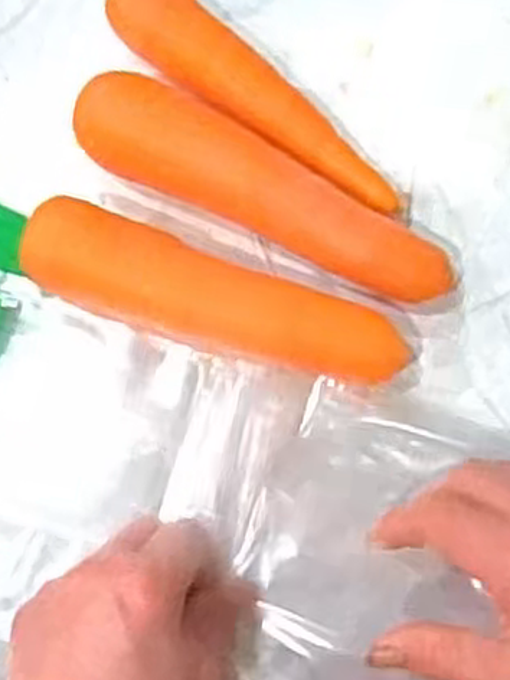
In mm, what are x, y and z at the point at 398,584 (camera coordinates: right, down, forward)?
(62, 105, 439)

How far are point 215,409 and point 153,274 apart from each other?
2.52 inches

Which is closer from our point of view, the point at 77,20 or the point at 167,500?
the point at 167,500

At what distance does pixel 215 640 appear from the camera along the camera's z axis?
0.41 m

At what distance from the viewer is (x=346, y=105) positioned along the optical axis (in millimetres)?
500

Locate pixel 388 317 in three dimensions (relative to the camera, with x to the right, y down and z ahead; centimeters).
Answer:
(5.9, -0.9, 46.2)

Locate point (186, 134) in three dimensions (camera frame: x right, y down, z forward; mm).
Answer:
(-28, -84, 449)

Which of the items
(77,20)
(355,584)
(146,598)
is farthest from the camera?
(77,20)

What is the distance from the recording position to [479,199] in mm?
480

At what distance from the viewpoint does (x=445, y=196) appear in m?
0.48

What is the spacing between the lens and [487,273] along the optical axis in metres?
0.47

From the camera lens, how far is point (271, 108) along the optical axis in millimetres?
473

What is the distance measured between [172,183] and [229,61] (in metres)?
0.07

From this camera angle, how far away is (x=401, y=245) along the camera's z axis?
17.62 inches

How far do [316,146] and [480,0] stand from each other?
0.366ft

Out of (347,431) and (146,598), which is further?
(347,431)

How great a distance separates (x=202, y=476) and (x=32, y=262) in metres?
0.12

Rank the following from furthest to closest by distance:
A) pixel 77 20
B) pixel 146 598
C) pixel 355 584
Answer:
1. pixel 77 20
2. pixel 355 584
3. pixel 146 598

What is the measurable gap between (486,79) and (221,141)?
13.2 cm

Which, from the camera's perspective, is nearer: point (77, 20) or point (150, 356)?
point (150, 356)

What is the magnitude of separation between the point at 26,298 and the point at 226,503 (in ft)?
0.42

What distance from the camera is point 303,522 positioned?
17.73 inches

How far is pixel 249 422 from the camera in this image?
1.499ft
